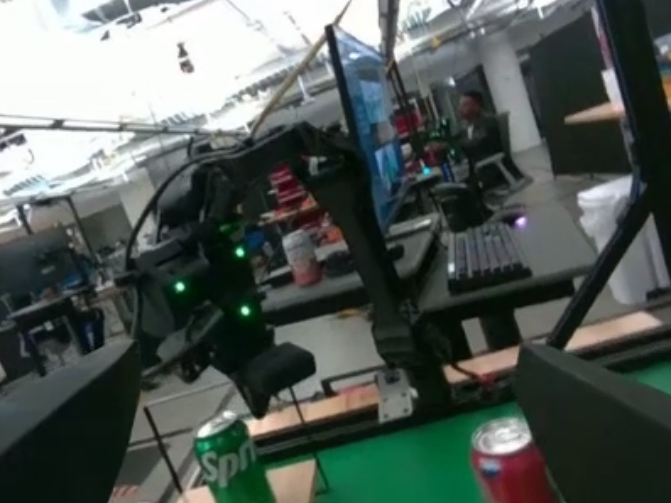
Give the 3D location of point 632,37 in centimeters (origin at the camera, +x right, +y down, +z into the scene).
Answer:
(34.9, -25.2, 68.9)

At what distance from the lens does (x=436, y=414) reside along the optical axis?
80.7cm

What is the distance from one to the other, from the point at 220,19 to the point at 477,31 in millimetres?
2151

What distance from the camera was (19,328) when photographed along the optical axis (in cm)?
395.8

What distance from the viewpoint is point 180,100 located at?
4.755 meters

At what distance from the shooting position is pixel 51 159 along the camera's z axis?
4.637m

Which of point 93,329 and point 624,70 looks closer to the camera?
point 624,70

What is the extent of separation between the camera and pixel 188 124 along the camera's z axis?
482.0 centimetres

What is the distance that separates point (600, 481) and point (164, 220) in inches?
19.06

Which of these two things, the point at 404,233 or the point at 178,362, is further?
the point at 404,233

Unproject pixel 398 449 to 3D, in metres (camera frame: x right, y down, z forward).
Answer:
(0.085, 0.275, 0.758)

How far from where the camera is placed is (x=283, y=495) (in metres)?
0.644

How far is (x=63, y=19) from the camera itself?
12.261 ft

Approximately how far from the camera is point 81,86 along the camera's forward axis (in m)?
4.627

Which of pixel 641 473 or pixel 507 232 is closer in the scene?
pixel 641 473

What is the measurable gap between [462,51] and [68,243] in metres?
3.666

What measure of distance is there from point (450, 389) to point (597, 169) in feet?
14.165
